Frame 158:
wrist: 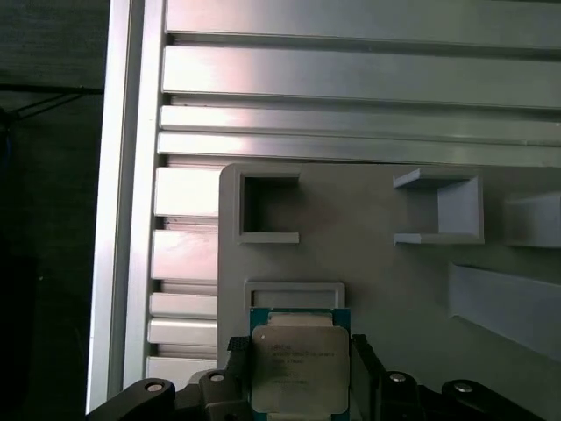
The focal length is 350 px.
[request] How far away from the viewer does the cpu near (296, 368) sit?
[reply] Roughly 14.9 centimetres from the viewpoint.
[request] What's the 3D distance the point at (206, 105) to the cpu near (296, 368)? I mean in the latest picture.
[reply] Just about 16.7 centimetres.
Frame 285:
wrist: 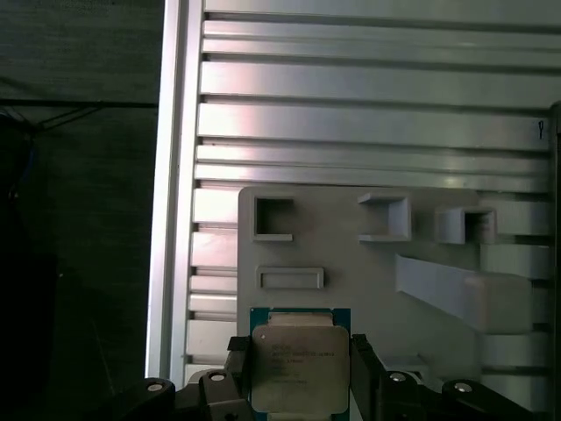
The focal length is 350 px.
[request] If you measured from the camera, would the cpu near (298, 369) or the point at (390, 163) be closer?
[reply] The cpu near (298, 369) is nearer the lens.
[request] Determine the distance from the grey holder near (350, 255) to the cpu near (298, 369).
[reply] About 17.2 centimetres apart.
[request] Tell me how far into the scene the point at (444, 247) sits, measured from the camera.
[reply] It's roughly 31.1 centimetres from the lens.
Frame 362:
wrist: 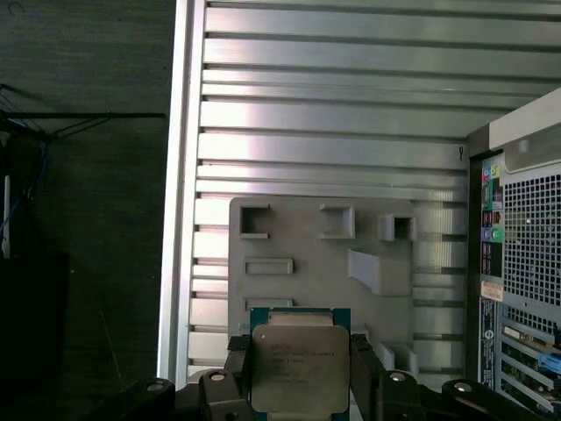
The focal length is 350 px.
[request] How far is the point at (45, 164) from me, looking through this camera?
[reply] Somewhere near 123.8 centimetres.
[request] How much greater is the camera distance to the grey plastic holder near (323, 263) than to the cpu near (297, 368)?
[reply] Around 26.0 centimetres deeper.
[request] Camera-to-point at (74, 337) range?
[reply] 123.6 centimetres or so.
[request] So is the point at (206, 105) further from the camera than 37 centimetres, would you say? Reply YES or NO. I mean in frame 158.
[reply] NO
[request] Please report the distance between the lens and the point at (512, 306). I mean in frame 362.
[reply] It's 34.3 centimetres away.
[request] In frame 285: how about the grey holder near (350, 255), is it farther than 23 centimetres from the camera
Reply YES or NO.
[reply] YES
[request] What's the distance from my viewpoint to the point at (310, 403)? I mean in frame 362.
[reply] Roughly 15.0 centimetres from the viewpoint.
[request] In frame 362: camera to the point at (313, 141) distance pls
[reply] Somewhere near 42.4 centimetres.
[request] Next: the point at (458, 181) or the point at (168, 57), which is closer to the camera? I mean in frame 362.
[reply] The point at (458, 181) is closer.
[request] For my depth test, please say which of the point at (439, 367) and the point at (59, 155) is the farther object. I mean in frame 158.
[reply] It would be the point at (59, 155).
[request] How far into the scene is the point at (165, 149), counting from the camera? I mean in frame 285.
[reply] 32.1 centimetres or so.
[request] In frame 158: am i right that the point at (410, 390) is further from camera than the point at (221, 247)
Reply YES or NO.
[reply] NO
